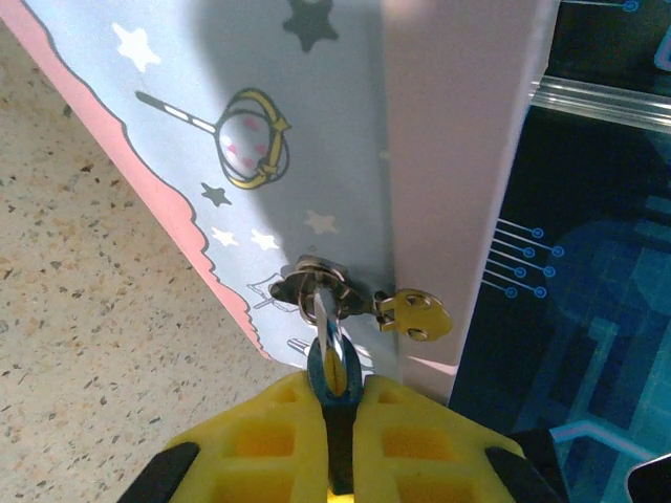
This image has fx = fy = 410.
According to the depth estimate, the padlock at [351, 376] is 8 centimeters from the camera.
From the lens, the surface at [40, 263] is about 11 centimeters away.
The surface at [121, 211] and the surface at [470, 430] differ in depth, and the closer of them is the surface at [470, 430].
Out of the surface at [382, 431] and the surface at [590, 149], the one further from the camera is the surface at [590, 149].
